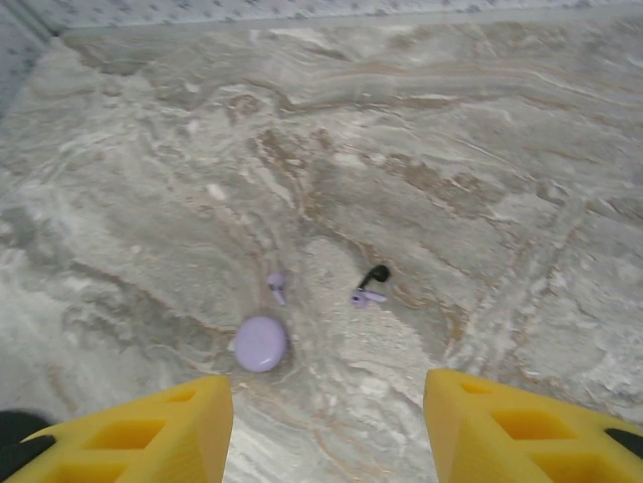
hand right of the lavender flat disc case seen at (261, 342)? Answer yes or no.
Yes
Would the gripper's fingertips be short of the lavender flat disc case seen at (261, 342) after a 300 millimeters push forward? Answer yes or no.
No
What horizontal direction, left or right, takes the lavender earbud seen at (366, 298) to the lavender flat disc case seen at (261, 342) in this picture?
Left
Does 320 millimeters of forward motion undershoot the lavender earbud seen at (366, 298), in terms of where the gripper's fingertips end up? Answer yes or no.
No
